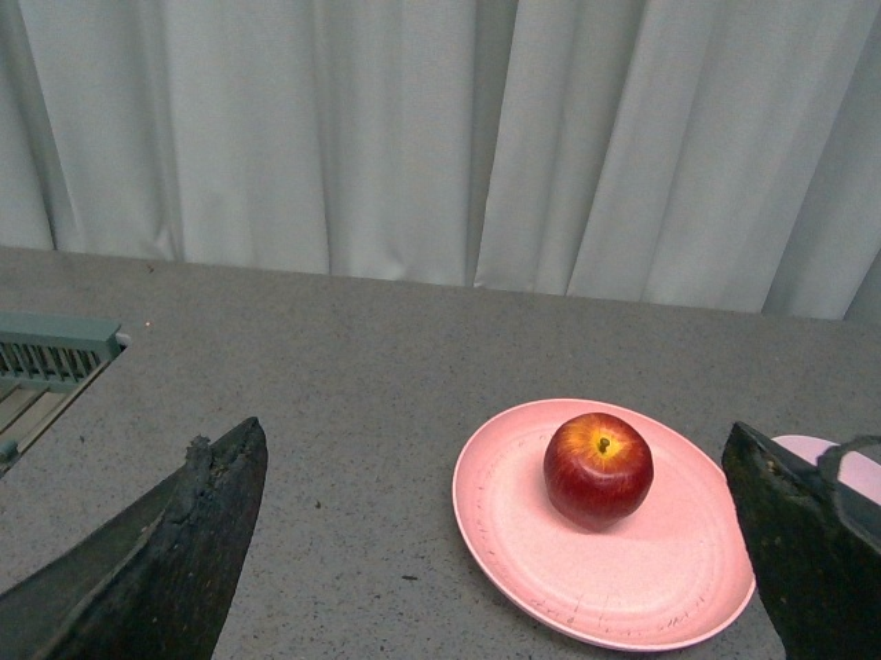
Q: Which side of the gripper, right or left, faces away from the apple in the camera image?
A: left
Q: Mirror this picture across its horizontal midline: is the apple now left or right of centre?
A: right
